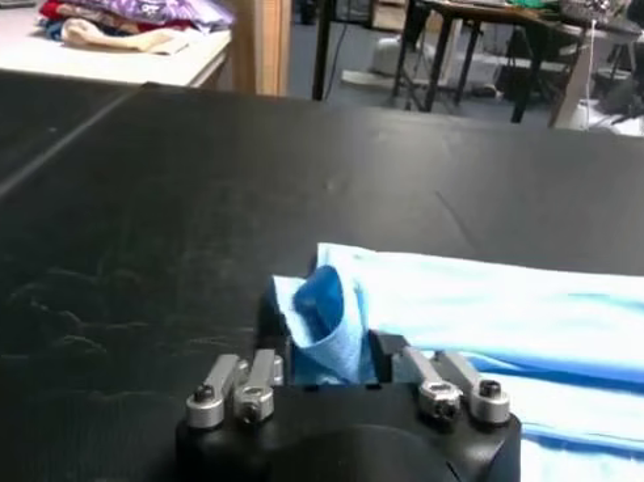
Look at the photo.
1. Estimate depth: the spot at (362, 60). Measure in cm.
about 382.8 cm
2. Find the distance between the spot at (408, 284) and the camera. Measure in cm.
about 27.7 cm
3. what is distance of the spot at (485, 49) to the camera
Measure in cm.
about 359.3 cm
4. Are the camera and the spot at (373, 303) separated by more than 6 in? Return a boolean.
true
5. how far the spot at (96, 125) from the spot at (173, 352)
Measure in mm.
about 315 mm
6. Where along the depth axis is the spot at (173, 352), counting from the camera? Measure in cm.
about 22.1 cm
